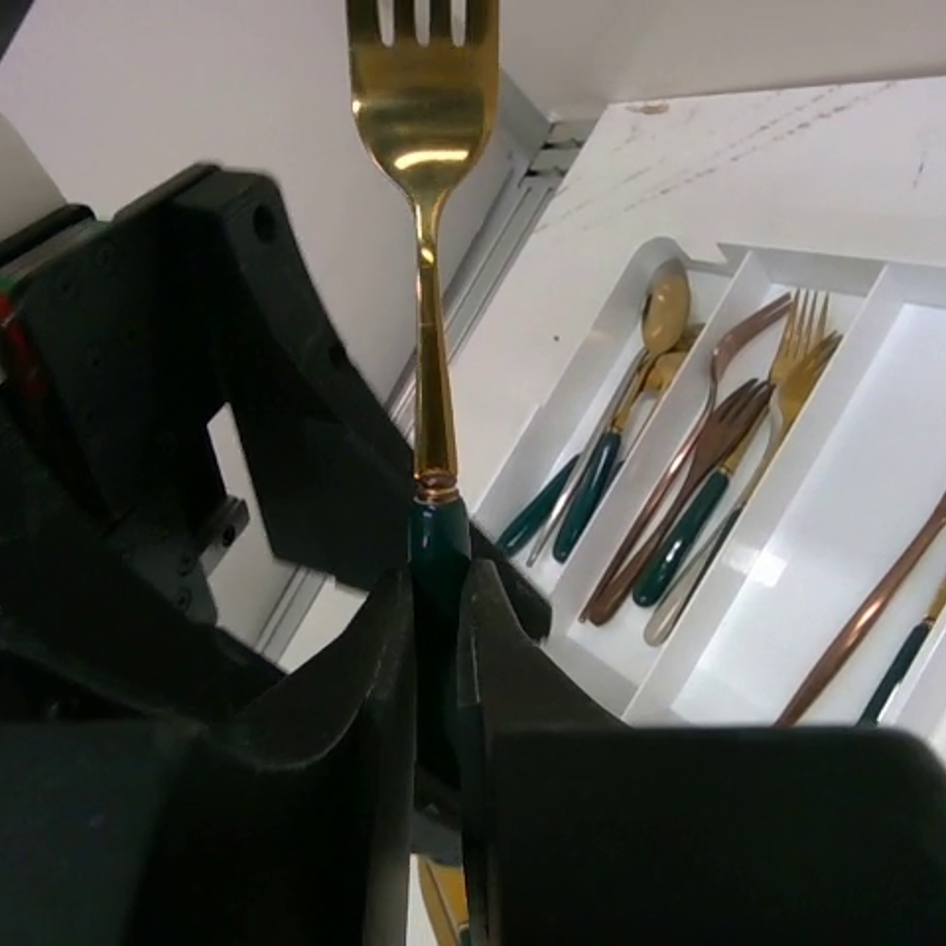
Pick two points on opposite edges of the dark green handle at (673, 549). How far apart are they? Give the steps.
Actual size ≈ 8.2 cm
Endpoints: (640, 603), (722, 473)
Apparent size = sqrt((722 - 640)^2 + (603 - 473)^2) = 154 px
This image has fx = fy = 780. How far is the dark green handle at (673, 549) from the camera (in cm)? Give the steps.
Depth = focal length * actual size / apparent size = 780 * 8.2 / 154 = 41.5 cm
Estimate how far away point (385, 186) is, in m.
0.716
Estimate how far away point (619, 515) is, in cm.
44.5
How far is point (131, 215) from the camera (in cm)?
14.4
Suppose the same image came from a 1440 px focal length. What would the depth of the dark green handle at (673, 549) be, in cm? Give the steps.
Depth = focal length * actual size / apparent size = 1440 * 8.2 / 154 = 76.7 cm
